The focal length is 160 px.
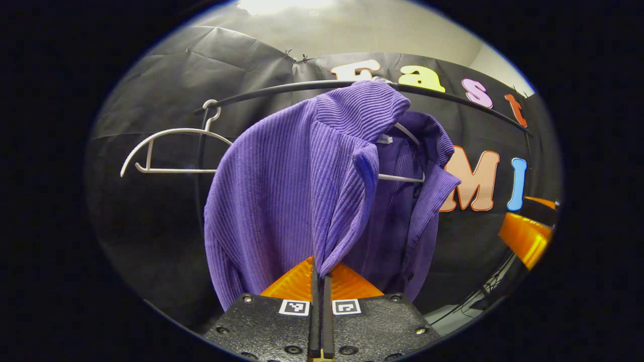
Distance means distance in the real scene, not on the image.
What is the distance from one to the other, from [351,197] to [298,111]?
93 millimetres

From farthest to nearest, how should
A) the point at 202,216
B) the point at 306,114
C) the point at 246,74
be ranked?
1. the point at 246,74
2. the point at 202,216
3. the point at 306,114

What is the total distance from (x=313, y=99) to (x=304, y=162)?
0.069 m

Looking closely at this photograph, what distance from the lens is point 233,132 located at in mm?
486

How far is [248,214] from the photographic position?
0.351 ft

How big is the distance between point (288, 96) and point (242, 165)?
83.6 cm

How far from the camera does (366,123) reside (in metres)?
0.106

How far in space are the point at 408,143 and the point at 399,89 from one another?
103 millimetres

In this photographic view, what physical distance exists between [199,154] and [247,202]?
0.271 m

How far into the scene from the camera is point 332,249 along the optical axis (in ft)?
0.343

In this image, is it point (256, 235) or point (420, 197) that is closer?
point (256, 235)

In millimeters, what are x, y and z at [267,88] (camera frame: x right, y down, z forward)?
(-95, -189, 223)

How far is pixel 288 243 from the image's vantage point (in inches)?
4.94

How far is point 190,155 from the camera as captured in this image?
1.125ft

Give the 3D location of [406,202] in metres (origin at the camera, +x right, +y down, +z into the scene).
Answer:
(0.135, 0.033, 0.230)

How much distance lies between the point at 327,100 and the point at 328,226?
0.121m

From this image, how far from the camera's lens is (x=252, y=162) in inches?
4.37

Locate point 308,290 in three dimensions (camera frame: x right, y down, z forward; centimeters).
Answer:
(-0.8, 7.4, 7.8)

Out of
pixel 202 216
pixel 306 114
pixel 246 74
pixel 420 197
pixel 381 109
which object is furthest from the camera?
pixel 246 74

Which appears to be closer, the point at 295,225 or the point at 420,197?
the point at 295,225

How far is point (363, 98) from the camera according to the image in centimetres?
10.7

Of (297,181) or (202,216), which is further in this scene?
(202,216)

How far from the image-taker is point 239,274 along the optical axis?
0.112m
